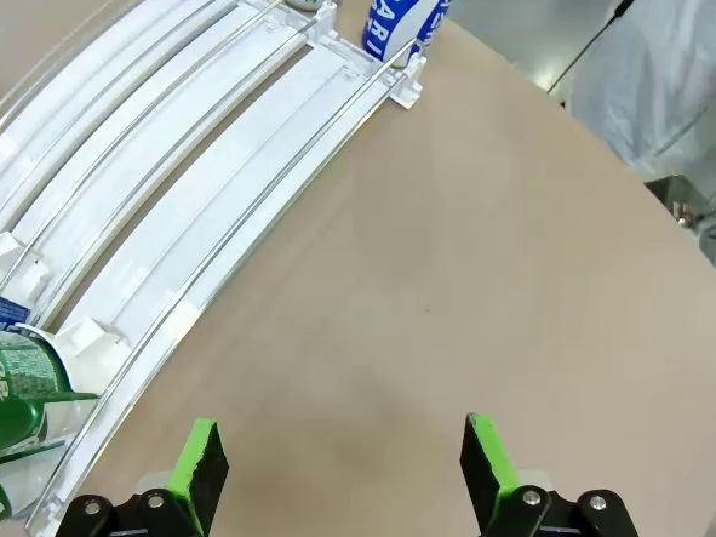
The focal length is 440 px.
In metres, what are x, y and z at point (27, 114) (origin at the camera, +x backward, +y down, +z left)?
(-0.246, -0.117, 0.243)

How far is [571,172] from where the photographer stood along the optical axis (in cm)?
31.7

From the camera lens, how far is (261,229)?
0.257 meters

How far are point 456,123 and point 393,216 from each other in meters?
0.093

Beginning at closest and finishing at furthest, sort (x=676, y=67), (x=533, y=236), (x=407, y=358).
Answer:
1. (x=407, y=358)
2. (x=533, y=236)
3. (x=676, y=67)

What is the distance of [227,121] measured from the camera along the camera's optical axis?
0.272m

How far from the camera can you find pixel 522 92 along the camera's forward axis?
0.327 m

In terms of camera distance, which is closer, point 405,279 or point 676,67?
point 405,279

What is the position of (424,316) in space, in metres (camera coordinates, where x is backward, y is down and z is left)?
(-0.268, 0.030, -0.041)

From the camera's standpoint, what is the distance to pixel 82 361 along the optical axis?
7.29 inches

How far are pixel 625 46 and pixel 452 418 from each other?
1.924 ft

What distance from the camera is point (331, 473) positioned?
237 mm

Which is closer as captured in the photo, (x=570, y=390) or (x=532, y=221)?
(x=570, y=390)

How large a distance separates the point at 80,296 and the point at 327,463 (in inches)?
7.03

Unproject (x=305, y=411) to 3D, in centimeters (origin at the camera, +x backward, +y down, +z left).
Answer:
(-24.3, 8.2, 3.0)

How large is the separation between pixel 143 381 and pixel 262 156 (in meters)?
0.153

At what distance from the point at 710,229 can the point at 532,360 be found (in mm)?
1068

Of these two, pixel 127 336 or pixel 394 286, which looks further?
pixel 394 286

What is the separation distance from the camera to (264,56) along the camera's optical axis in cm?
28.8

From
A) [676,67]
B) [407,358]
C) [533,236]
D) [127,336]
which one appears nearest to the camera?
[127,336]

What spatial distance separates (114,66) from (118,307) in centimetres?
18.0

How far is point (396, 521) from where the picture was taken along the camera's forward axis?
23.5 centimetres

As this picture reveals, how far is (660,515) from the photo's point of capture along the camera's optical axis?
0.266 m
